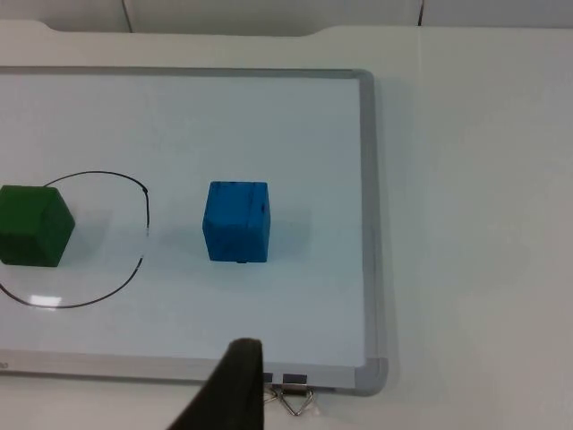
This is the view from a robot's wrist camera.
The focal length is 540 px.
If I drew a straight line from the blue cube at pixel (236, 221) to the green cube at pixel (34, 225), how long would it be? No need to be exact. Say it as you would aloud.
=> Sixteen centimetres.
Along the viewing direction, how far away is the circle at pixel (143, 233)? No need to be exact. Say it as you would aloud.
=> Fifty centimetres.
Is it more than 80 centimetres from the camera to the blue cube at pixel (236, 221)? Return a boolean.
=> False
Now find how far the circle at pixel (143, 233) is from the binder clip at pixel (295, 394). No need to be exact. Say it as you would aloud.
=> Twenty centimetres.
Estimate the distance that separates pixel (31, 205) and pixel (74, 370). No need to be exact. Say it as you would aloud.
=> Fourteen centimetres.
